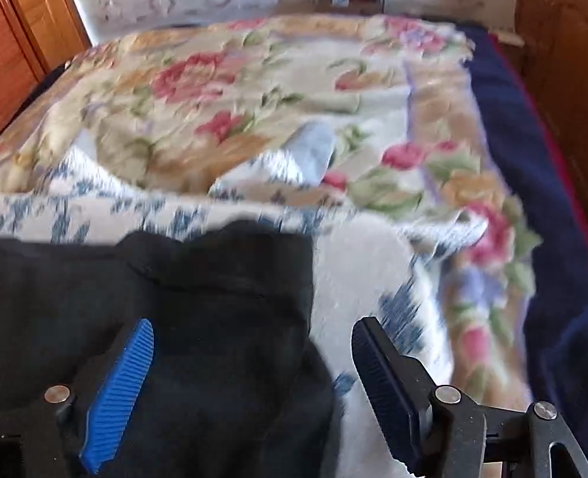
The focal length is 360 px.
### What distance is the dark blue sheet located at column 542, row 194 from the camera at, in inches?
approximately 20.5 in

### Which one is deeper in the image, the surface at column 52, row 118 or the surface at column 166, row 452?
the surface at column 52, row 118

### So how far away from us is the surface at column 179, row 432 in this picture, in inches?
approximately 4.6 in

